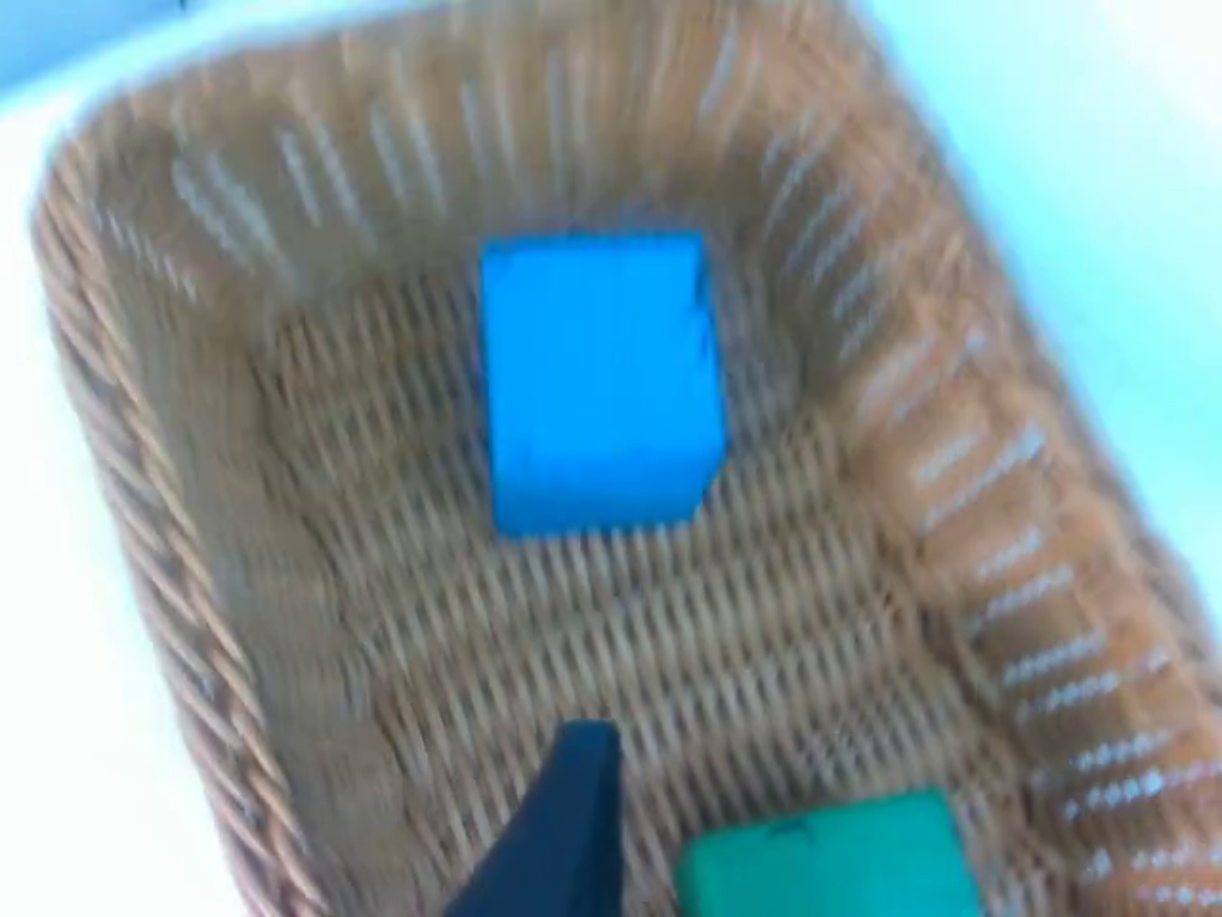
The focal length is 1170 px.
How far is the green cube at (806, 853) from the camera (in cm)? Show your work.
Actual size ~ 5.3 cm
Edge pixels: (686, 853), (963, 853)
Apparent size = 963 - 686 = 277 px
Depth = focal length * actual size / apparent size = 1170 * 5.3 / 277 = 22.4 cm
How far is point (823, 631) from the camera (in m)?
0.291
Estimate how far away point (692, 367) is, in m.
0.251
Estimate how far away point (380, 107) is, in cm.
27.4
